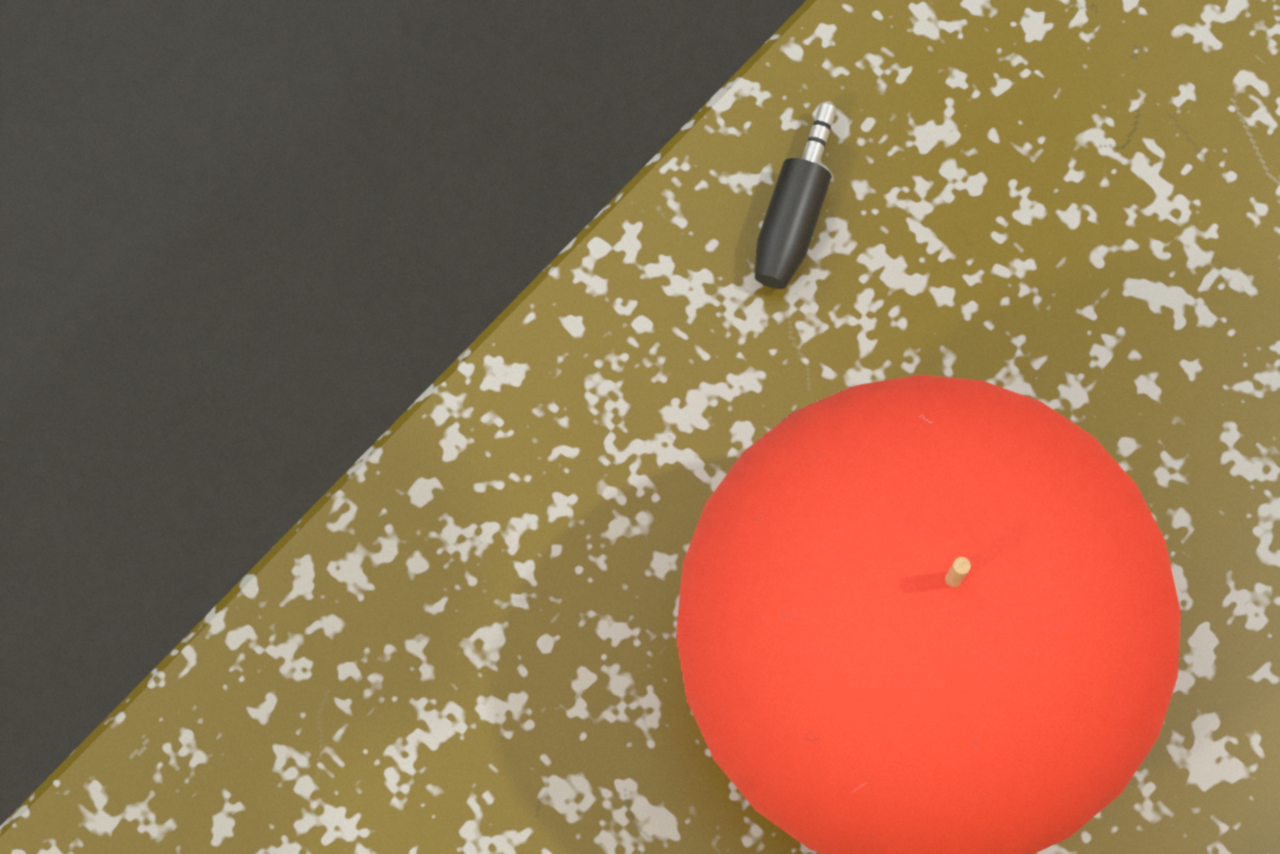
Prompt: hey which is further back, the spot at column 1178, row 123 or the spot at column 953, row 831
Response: The spot at column 1178, row 123 is farther.

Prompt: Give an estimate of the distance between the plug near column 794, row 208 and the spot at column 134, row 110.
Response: ~41.8 in

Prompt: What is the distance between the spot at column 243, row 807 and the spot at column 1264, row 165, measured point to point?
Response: The distance is about 9.0 in.

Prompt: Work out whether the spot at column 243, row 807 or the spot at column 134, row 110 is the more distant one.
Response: It would be the spot at column 134, row 110.

